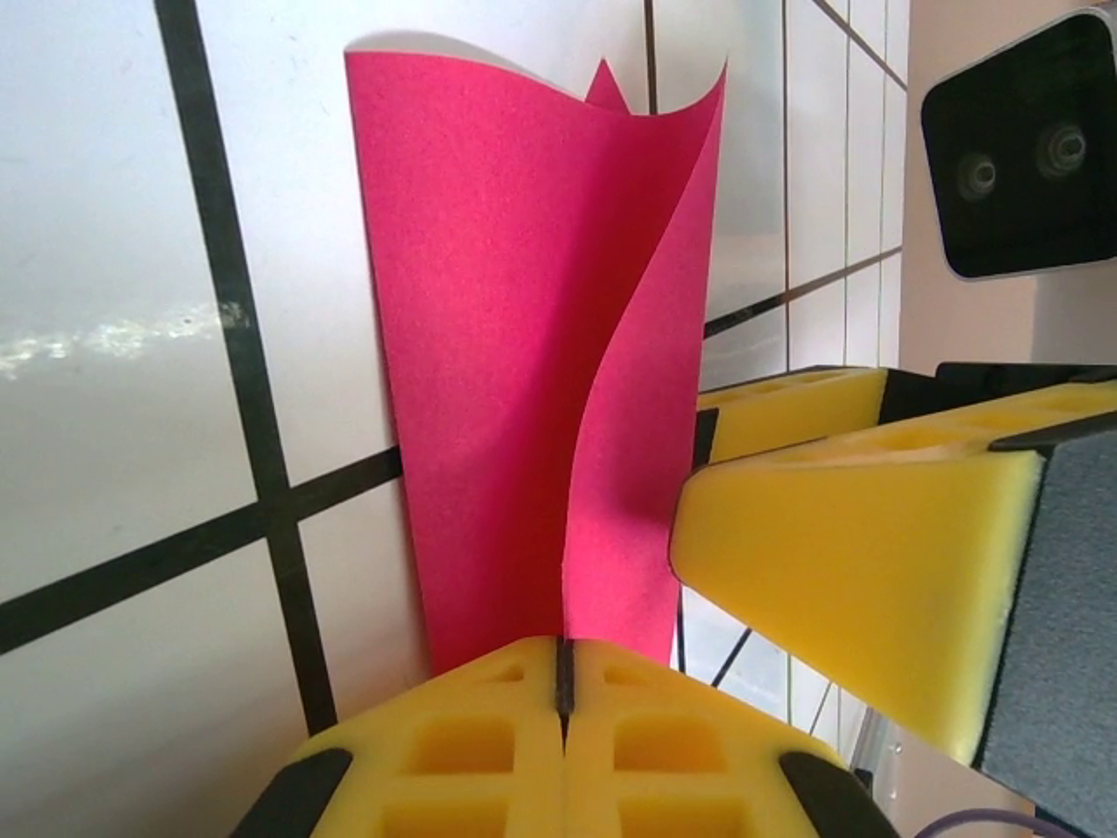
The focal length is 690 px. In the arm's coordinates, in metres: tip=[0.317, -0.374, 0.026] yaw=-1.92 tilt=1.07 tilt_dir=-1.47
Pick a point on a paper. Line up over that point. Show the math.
Paper: at (541, 219)
Going straight down, the gripper lands at: (497, 656)
Offset right in the picture ≈ 0.010 m
Offset up in the picture ≈ 0.064 m
Picture right, in the arm's axes = (cos(yaw), sin(yaw)) = (cos(-1.92), sin(-1.92)) = (-0.342, -0.940)
Picture up, in the arm's axes = (-sin(yaw), cos(yaw)) = (0.940, -0.342)
Move = offset right × picture right + offset up × picture up = 0.010 × (-0.342, -0.940) + 0.064 × (0.940, -0.342) = (0.057, -0.031) m
Target = tip + move = (0.317, -0.374) + (0.057, -0.031) = (0.374, -0.405) m
Distance to move = √(0.057² + (-0.031)²) = 0.065 m
Lined up before the move (within 0.02 m)? 0.065 ≥ 0.02, so no
